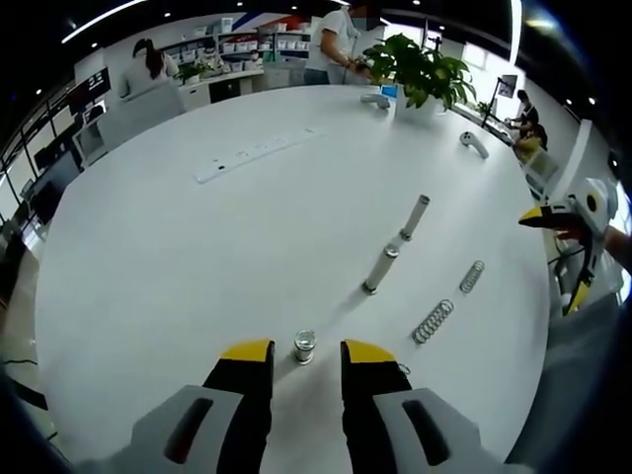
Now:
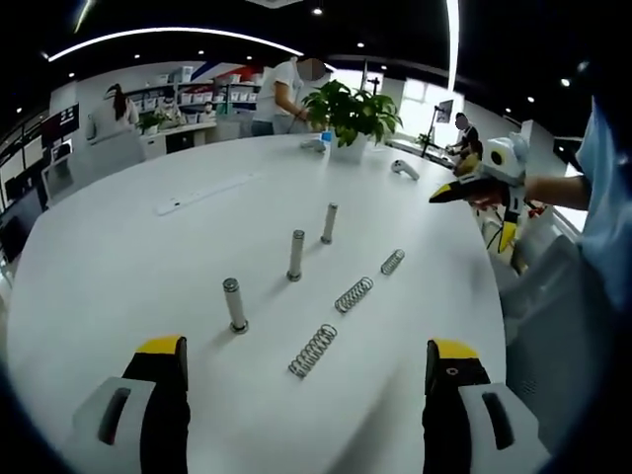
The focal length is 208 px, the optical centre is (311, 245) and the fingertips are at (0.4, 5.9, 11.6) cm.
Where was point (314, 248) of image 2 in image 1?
[391, 245]
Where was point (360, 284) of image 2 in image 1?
[441, 309]
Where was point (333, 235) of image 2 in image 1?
[414, 231]
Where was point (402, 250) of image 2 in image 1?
[482, 261]
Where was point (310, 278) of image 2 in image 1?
[388, 292]
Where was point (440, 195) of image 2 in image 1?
[532, 218]
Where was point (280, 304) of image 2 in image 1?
[354, 325]
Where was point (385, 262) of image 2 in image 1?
[465, 276]
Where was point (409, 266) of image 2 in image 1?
[484, 281]
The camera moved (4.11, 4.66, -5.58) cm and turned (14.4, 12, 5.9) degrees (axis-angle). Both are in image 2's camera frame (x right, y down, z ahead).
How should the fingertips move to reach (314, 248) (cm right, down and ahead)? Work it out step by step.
Same point in image 1: (391, 245)
Lens distortion: small
Without the rotation = (391, 245) rotated by (-14.4, -12, -5.9) degrees = (348, 291)
Shift in y = 291 − 248 = 43 px
Pixels from centre = 291 − 245 = 46 px
Depth = (focal length × move down − pixels from centre × move ahead) ÷ shift = (208 × 4.66 − 46 × (-5.58)) ÷ 43 = (969.28 − (-256.68)) ÷ 43 = 1225.96 ÷ 43 = 28.5 cm
Right of the camera = (x − centre x) × depth ÷ focal length = (314 − 311) × 28.5 ÷ 208 = 0.4 cm
Down from the camera = (y − centre y) × depth ÷ focal length = (248 − 245) × 28.5 ÷ 208 = 0.4 cm
Offset = (right, down, depth) − fingertips = (0.4, 0.4, 28.5) − (0.4, 5.9, 11.6) = (0.0, -5.5, 16.9) cm
If I closed now, would that point be between the fingertips? no
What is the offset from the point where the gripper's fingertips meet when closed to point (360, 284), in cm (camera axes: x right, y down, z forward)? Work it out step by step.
Same point in image 1: (441, 309)
Lens distortion: too large to triangulate
Depth ≈ 22.5 cm
Right of the camera ≈ 5.6 cm
Down from the camera ≈ 4.4 cm
Offset = (right, down, depth) − fingertips = (5.6, 4.4, 22.5) − (0.4, 5.9, 11.6) = (5.2, -1.5, 10.9) cm
If I closed now, would that point be between the fingertips? no
